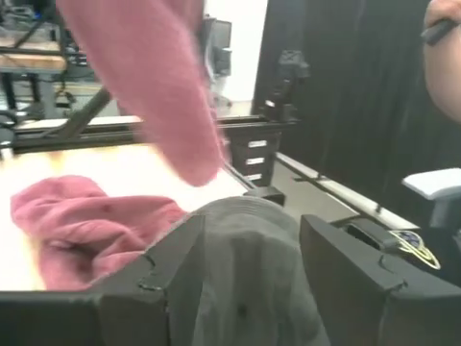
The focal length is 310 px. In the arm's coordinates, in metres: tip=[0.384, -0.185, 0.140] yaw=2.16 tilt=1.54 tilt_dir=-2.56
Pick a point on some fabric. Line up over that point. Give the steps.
Fabric: at (95, 230)
Spot straight below the gripper: below the picture
Gap right in the picture ≈ -0.115 m
Gap up in the picture ≈ 0.127 m
Picture right, in the arm's axes = (cos(yaw), sin(yaw)) = (cos(2.16), sin(2.16)) = (-0.556, 0.831)
Picture up, in the arm's axes = (-sin(yaw), cos(yaw)) = (-0.831, -0.556)
Move = gap right × picture right + gap up × picture up = -0.115 × (-0.556, 0.831) + 0.127 × (-0.831, -0.556) = (-0.042, -0.166) m
Goal = tip + move = (0.384, -0.185) + (-0.042, -0.166) = (0.342, -0.351) m
Distance to move = √((-0.042)² + (-0.166)²) = 0.171 m
Lined up to begin with (within 0.02 m)? 0.171 ≥ 0.02, so no
